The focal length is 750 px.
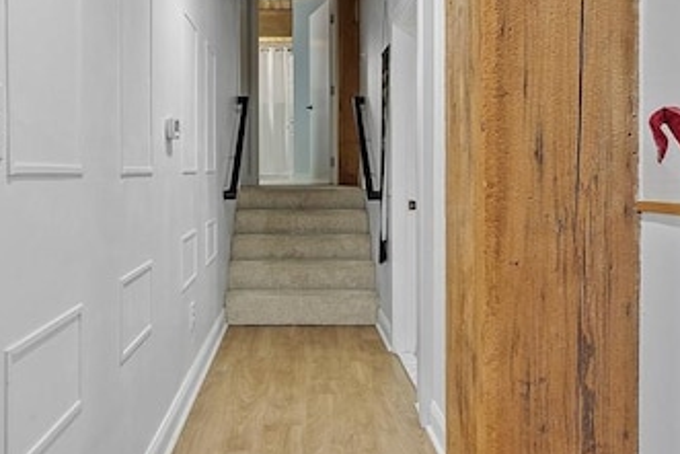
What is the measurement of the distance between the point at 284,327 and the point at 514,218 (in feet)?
14.4

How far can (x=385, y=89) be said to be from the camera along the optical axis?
212 inches

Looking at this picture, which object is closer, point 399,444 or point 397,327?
point 399,444

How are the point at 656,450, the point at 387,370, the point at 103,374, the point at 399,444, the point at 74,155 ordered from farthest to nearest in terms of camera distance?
1. the point at 387,370
2. the point at 399,444
3. the point at 103,374
4. the point at 74,155
5. the point at 656,450

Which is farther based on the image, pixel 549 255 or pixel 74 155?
pixel 74 155

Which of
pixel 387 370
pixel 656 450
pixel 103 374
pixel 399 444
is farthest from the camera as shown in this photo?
pixel 387 370

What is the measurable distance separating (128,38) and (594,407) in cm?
175

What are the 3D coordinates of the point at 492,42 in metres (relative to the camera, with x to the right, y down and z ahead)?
(0.22, -0.27, 1.10)

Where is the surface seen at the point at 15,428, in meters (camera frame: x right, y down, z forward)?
(-0.60, 0.37, 1.40)

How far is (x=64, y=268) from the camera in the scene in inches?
66.4

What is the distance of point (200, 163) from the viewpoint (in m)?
4.03

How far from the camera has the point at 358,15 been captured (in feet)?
22.4

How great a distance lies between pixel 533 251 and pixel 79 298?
3.75ft

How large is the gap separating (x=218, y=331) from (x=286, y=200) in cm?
161

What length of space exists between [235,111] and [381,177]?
1310 millimetres

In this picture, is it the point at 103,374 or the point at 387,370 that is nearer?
the point at 103,374

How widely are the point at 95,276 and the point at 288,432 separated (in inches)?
64.2

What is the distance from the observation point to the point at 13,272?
4.49 ft

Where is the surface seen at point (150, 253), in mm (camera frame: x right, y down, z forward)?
(-679, 93, 2687)

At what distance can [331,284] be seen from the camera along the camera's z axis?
5618 millimetres

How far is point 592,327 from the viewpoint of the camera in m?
1.11

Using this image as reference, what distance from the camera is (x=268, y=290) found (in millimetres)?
5505

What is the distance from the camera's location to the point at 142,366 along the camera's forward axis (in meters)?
2.56
